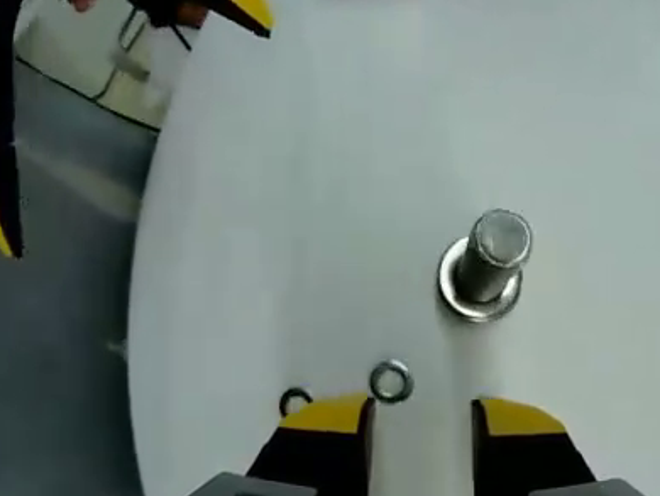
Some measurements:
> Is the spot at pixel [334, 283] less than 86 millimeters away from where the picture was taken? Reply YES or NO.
NO
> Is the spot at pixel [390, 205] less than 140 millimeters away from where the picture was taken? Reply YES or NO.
NO
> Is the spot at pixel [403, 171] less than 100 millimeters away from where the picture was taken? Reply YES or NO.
NO
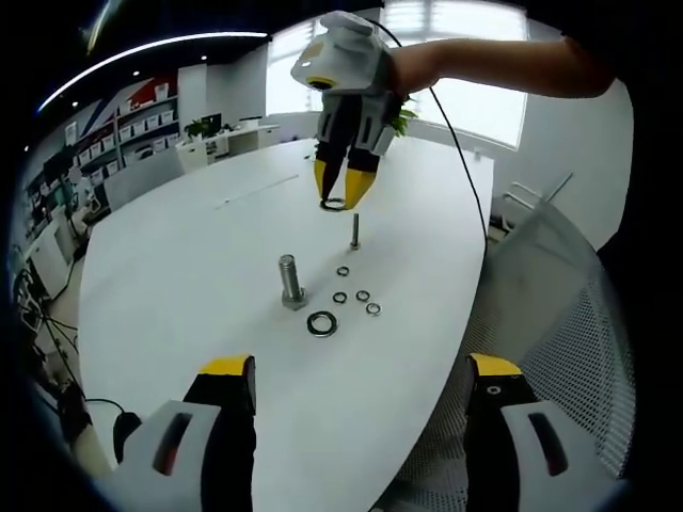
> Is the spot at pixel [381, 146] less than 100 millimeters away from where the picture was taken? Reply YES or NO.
NO
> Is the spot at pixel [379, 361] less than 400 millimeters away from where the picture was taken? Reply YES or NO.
YES
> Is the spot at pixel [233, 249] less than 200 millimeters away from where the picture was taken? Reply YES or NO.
NO
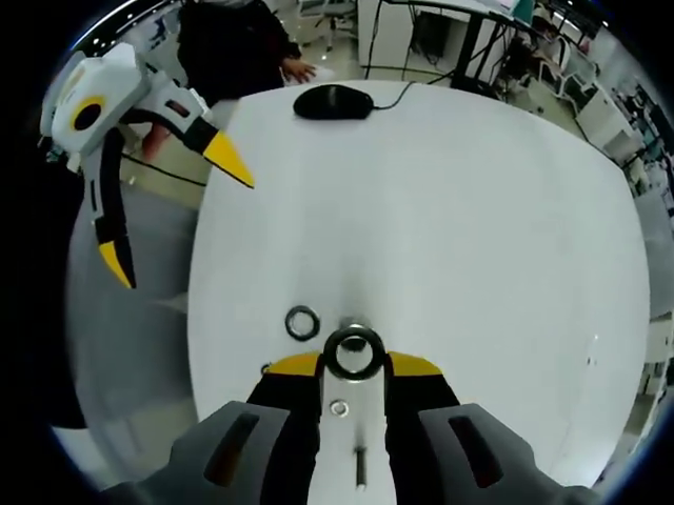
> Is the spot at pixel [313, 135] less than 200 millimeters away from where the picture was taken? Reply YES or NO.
NO
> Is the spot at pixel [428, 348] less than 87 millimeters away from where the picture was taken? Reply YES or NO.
NO
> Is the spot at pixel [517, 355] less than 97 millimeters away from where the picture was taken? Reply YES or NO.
NO
